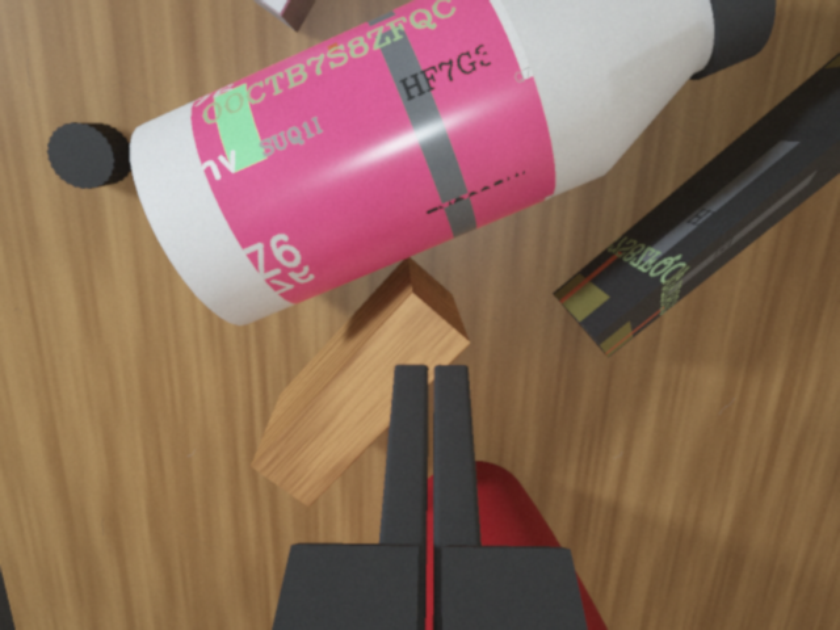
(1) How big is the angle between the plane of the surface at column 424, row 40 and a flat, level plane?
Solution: 39°
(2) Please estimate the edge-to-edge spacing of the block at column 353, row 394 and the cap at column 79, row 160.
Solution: 3 inches
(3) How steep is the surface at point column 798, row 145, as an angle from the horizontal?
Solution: 90°
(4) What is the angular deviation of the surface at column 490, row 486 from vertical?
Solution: 8°
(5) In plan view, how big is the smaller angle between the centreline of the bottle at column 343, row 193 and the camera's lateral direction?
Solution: 22°
